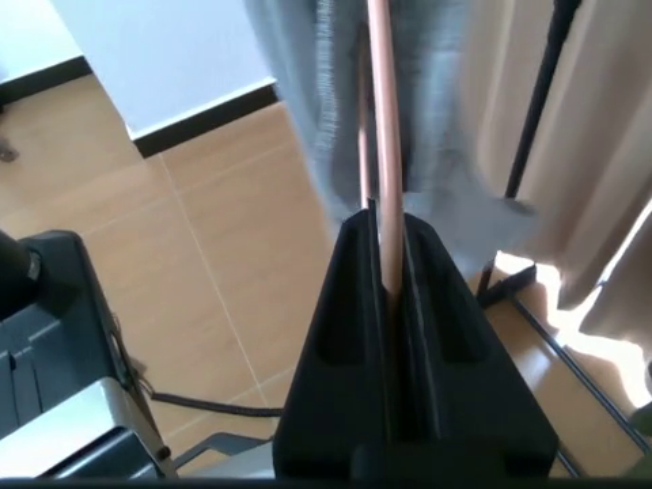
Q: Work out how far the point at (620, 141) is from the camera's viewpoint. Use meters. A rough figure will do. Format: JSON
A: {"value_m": 0.71}
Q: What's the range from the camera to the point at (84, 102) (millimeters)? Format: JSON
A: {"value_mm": 2168}
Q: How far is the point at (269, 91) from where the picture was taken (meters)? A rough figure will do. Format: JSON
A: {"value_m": 1.86}
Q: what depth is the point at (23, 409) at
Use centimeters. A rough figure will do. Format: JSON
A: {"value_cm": 39}
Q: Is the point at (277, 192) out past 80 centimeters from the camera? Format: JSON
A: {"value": true}
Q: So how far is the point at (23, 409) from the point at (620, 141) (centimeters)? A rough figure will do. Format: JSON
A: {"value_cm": 89}
